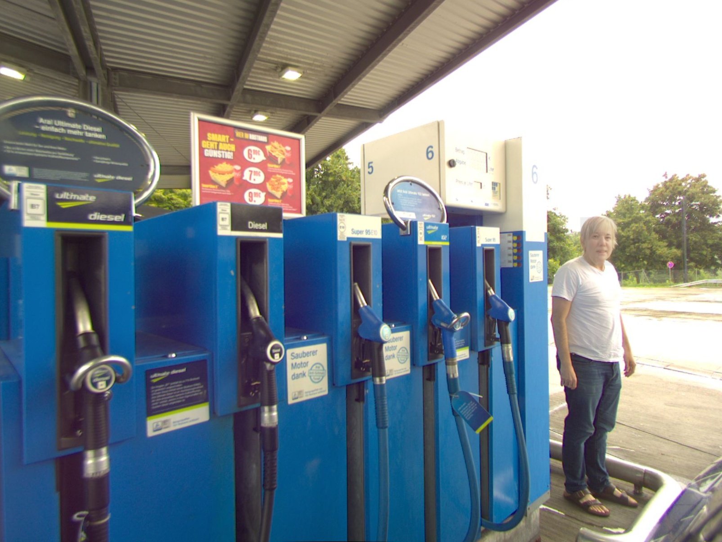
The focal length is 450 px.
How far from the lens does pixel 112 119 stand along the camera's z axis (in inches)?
39.4

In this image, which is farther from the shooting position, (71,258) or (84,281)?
(71,258)

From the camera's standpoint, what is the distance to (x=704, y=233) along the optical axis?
4932 centimetres

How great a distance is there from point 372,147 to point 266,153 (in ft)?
2.80

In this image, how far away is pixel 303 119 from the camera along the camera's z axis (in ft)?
5.31

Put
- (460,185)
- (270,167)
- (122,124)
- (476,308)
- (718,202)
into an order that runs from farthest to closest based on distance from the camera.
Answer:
(718,202)
(476,308)
(460,185)
(270,167)
(122,124)

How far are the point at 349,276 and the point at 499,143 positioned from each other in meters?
0.89

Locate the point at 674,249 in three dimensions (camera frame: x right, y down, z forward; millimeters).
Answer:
(33129, -2155, 49007)

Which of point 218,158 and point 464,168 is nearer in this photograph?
point 218,158

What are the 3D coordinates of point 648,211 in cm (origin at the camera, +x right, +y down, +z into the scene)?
(3148, -632, 5059)

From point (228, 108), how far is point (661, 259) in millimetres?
58401

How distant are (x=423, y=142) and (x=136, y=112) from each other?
134cm

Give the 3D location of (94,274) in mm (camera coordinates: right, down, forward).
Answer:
(-720, 9, 1177)

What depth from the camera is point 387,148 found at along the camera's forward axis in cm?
220

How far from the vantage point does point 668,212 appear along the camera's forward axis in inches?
2181

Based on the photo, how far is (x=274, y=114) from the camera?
1352 millimetres

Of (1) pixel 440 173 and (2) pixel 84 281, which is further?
(1) pixel 440 173

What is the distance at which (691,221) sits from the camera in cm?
4983

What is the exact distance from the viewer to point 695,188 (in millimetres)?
49515

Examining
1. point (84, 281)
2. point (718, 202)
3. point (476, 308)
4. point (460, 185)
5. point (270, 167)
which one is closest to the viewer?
point (84, 281)

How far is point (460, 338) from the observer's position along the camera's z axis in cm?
974

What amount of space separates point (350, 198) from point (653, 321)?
1440 centimetres

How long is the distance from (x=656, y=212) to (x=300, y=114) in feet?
205
